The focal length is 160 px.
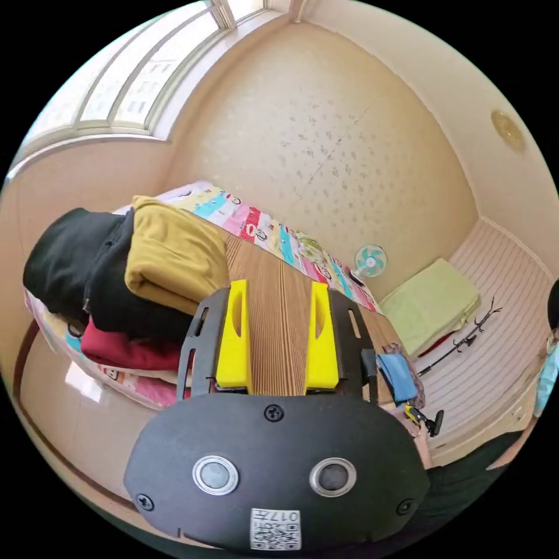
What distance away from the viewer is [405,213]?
1462mm

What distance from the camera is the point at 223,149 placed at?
1.142m

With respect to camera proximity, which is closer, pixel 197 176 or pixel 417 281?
pixel 197 176

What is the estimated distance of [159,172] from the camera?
1.031 meters

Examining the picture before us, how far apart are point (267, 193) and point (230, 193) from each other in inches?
13.87

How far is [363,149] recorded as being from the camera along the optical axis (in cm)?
112.4

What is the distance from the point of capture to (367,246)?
1508mm

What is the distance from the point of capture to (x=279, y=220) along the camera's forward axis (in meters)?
1.550

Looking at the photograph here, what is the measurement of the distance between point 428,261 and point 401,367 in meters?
1.927

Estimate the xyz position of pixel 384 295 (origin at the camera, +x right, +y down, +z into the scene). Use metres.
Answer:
(1.501, 0.169, 2.160)

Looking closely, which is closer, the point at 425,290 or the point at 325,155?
the point at 325,155

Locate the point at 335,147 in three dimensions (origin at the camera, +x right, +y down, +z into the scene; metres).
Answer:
(0.478, -1.240, 1.139)

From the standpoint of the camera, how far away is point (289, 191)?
4.581 feet

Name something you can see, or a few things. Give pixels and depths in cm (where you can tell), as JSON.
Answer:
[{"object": "brown long sleeve", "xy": [174, 253]}, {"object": "green mat", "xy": [431, 303]}, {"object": "bamboo mat", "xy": [279, 326], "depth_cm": 59.7}, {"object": "small fan", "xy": [371, 260], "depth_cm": 151.9}]

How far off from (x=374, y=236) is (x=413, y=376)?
144.2 centimetres

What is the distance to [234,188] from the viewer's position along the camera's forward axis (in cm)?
136.2

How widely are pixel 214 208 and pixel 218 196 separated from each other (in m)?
0.294
